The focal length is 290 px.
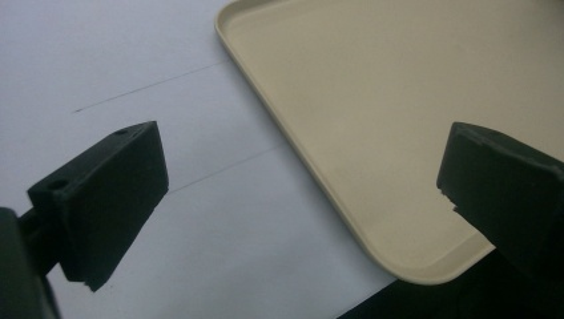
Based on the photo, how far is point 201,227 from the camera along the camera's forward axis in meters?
0.170

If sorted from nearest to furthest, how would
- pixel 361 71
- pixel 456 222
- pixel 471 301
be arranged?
pixel 471 301 < pixel 456 222 < pixel 361 71

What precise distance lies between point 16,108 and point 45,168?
0.058 m

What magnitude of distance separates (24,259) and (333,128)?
18.3cm

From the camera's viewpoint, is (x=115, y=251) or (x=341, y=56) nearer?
(x=115, y=251)

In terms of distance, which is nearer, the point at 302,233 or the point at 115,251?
the point at 115,251

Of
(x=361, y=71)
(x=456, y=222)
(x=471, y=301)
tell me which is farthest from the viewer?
(x=361, y=71)

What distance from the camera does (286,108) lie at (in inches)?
8.36

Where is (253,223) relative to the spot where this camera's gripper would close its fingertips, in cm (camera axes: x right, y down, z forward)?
(-2.2, 4.3, 6.5)

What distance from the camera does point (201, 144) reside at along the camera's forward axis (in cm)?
19.6

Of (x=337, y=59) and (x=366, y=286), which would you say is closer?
(x=366, y=286)

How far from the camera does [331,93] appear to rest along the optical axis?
0.221m

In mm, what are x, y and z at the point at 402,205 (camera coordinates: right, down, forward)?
(76, 29, 183)

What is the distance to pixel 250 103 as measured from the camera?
0.706 feet

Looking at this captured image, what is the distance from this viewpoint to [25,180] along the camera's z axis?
177 millimetres

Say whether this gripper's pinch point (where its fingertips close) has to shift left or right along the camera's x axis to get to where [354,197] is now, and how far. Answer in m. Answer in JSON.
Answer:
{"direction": "right", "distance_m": 0.041}

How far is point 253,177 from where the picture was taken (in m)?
0.187

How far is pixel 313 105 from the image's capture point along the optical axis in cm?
21.5

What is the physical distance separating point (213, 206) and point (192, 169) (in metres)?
0.030

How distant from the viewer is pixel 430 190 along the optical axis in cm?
18.9

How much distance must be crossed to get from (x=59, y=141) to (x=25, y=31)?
121 mm

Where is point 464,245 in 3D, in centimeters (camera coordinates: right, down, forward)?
(11.0, 5.2, 17.3)

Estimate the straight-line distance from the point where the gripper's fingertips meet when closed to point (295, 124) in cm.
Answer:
10.1

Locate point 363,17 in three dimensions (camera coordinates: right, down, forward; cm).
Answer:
(7.4, -13.0, 26.2)

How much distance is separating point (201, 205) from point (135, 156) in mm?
107

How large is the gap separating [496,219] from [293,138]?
13.0 cm

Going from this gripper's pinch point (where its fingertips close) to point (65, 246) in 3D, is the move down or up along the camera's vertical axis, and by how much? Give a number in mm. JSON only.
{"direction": "down", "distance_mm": 22}
